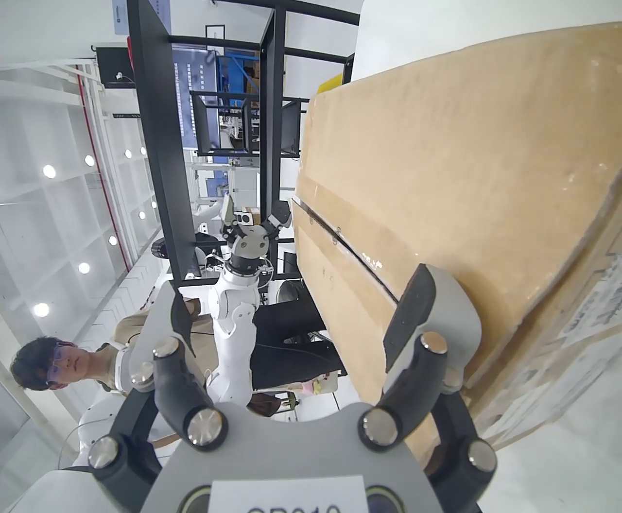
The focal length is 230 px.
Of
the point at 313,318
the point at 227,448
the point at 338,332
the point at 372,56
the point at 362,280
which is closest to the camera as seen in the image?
the point at 227,448

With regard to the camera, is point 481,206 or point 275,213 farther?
point 275,213

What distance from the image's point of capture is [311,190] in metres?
0.263

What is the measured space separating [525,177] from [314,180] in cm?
20.0

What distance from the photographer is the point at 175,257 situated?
0.740m

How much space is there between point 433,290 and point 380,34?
0.516 metres

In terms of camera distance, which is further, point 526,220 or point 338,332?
point 338,332

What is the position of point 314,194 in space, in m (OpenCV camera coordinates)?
(0.013, -0.066, 0.255)

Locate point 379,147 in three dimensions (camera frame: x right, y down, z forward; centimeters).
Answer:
(4.9, -6.8, 14.5)

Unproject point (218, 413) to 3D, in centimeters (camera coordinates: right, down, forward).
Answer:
(-2.1, 3.9, 5.9)

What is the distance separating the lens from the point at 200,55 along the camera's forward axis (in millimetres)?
2532

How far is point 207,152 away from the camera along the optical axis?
1.446 metres

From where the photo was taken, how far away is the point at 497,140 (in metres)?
0.079

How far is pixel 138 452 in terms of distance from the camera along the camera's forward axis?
0.066m

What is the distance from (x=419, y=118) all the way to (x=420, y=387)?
11.9 centimetres

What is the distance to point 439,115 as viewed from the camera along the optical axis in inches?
4.02

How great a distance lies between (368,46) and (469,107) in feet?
1.595

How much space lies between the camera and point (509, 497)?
0.219 metres

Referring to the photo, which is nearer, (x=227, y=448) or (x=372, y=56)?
(x=227, y=448)

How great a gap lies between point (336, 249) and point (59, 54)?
4.246 m

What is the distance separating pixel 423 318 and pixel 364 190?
11.1cm

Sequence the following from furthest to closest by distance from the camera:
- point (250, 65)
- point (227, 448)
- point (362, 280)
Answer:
point (250, 65)
point (362, 280)
point (227, 448)

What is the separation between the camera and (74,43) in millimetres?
2338
